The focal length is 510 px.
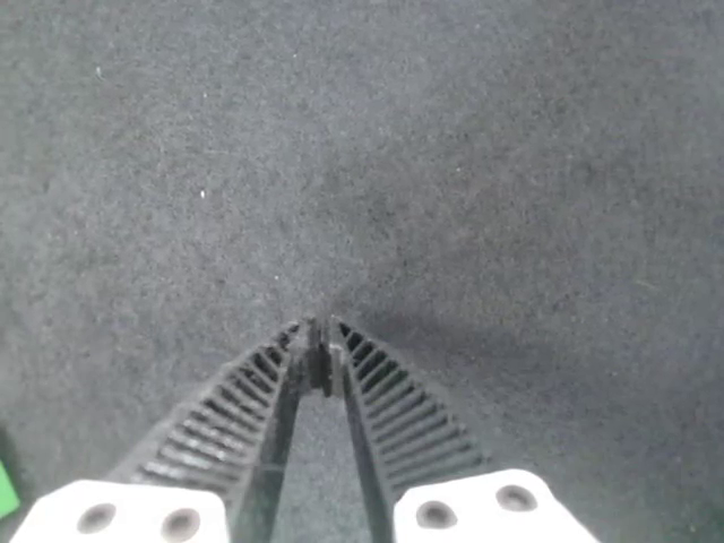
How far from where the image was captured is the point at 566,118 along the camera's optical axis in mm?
125

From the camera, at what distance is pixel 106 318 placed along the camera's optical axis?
0.146 metres

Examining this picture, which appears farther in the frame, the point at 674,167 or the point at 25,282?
the point at 25,282

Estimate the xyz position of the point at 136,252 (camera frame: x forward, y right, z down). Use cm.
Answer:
(14.5, -6.1, -0.3)

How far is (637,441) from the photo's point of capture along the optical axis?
0.122 metres

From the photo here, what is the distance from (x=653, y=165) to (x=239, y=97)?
105 millimetres

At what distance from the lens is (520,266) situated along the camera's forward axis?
12.6 cm

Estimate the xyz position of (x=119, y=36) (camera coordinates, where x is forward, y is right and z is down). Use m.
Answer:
(0.146, -0.067, -0.064)

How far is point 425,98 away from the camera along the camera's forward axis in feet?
0.427

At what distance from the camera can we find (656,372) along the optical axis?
0.121m

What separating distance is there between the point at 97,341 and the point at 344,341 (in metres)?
0.077

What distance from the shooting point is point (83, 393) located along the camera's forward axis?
0.147 metres

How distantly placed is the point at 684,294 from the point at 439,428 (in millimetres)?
73

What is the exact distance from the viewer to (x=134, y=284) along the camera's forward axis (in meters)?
0.145

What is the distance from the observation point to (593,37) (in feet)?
0.406

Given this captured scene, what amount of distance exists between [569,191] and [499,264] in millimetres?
24

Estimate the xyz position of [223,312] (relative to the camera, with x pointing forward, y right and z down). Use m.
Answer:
(0.140, -0.036, 0.013)

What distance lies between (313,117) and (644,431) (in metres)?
0.112

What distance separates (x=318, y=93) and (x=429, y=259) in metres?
0.053

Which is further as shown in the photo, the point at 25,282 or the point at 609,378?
the point at 25,282
